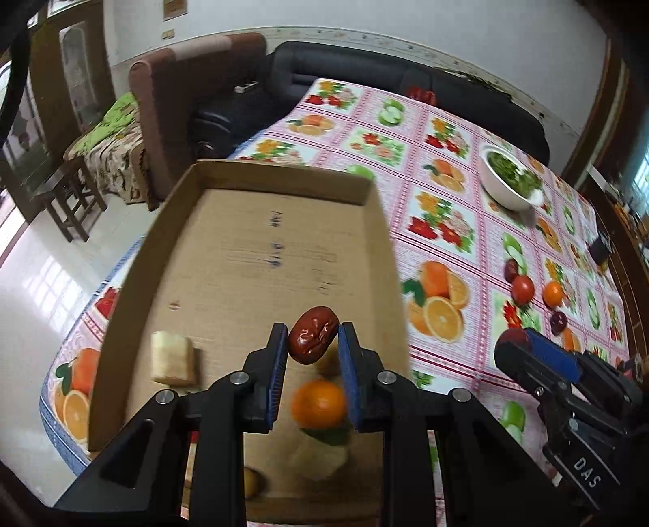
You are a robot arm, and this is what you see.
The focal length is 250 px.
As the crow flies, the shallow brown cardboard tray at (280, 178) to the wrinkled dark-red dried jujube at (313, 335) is 19.7 cm.
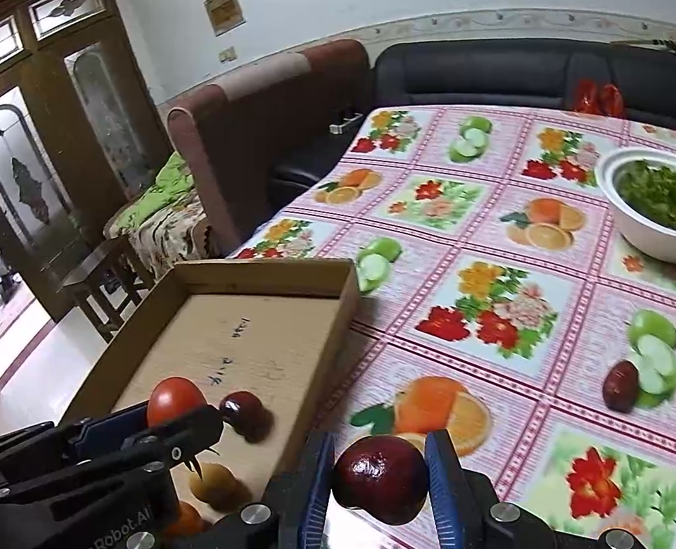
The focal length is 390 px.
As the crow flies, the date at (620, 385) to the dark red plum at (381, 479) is 16.8 cm.
